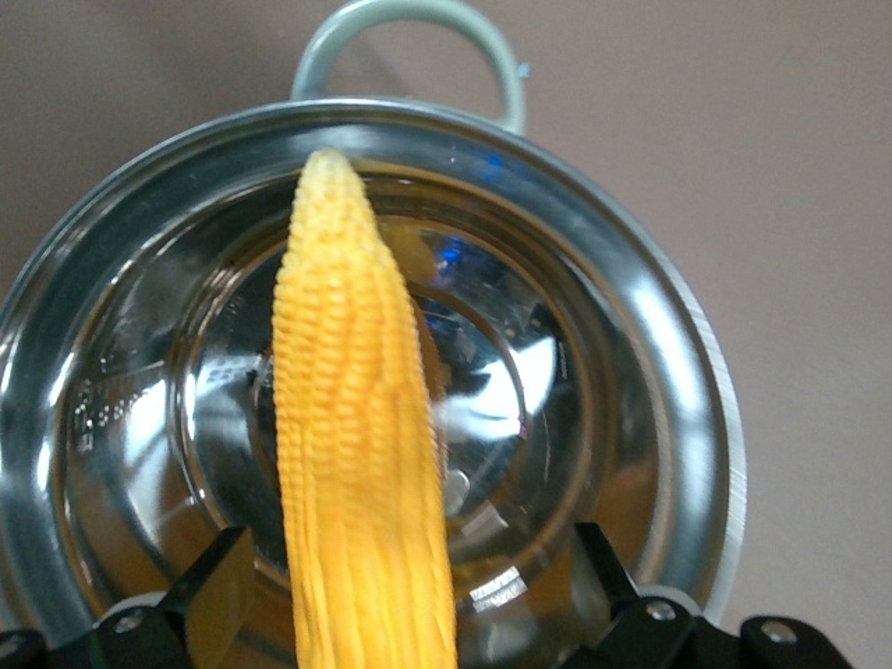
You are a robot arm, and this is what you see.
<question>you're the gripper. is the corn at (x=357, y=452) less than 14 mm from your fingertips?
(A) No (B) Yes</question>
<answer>A</answer>
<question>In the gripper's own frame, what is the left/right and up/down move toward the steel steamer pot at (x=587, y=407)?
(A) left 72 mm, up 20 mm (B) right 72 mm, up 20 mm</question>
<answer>B</answer>
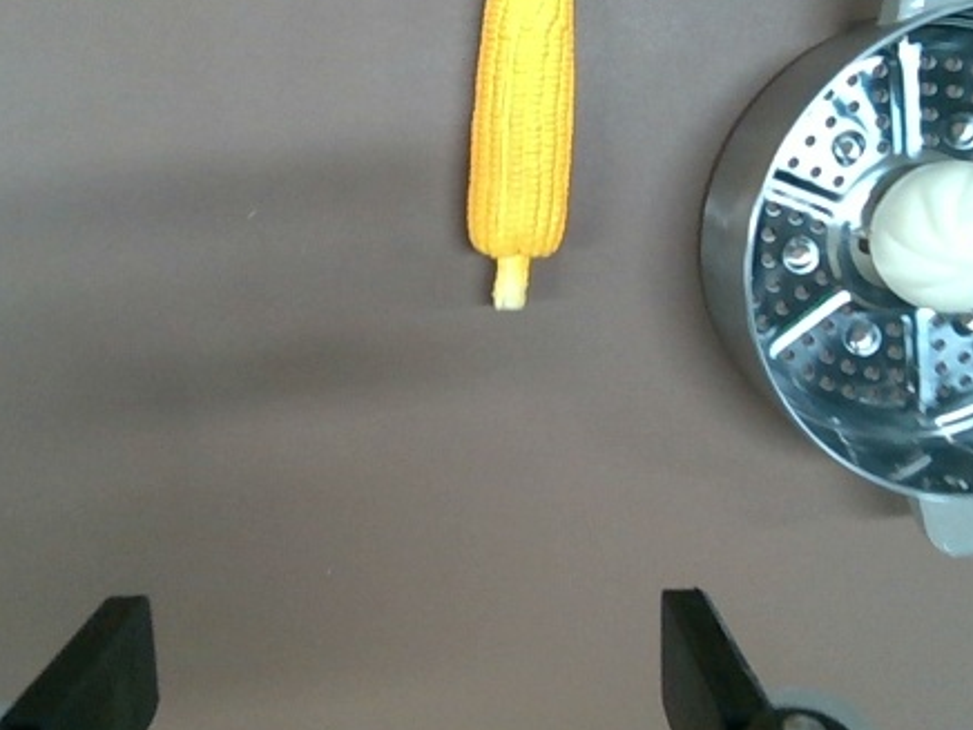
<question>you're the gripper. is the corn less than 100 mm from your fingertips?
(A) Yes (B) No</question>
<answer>B</answer>
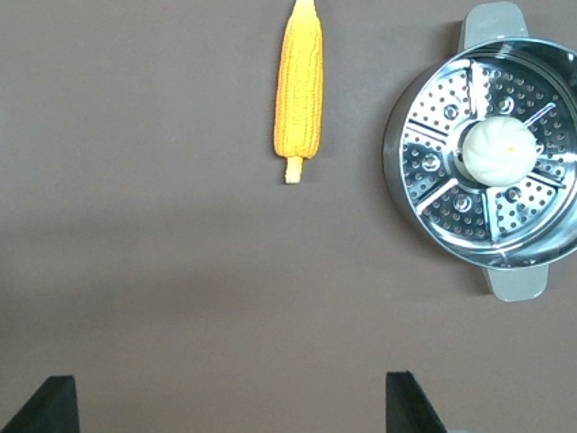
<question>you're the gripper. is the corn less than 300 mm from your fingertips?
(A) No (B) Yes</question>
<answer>A</answer>
